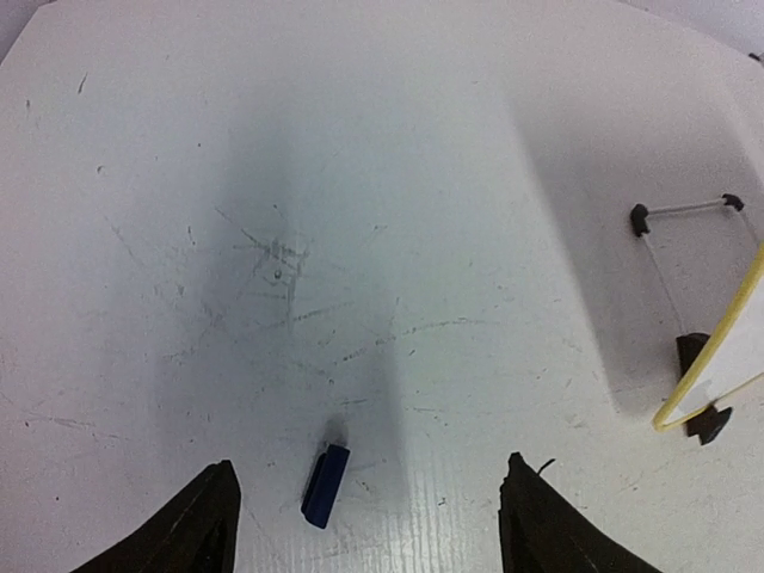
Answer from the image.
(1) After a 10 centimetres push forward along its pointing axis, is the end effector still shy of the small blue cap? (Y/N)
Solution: N
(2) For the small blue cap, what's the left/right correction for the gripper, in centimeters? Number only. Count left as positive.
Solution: +2.3
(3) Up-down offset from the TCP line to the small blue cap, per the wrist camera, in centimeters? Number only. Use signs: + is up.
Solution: -8.1
